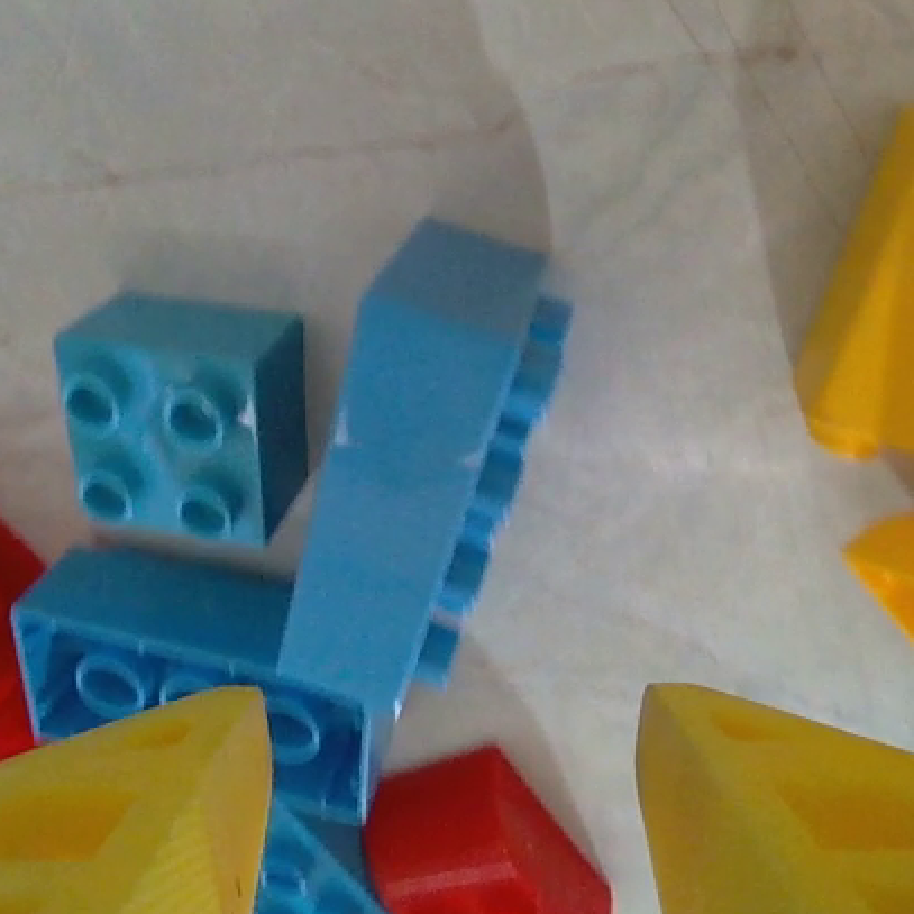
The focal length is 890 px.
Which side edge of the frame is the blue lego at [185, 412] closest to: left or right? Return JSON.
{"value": "left"}

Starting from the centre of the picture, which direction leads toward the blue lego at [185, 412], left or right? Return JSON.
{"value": "left"}

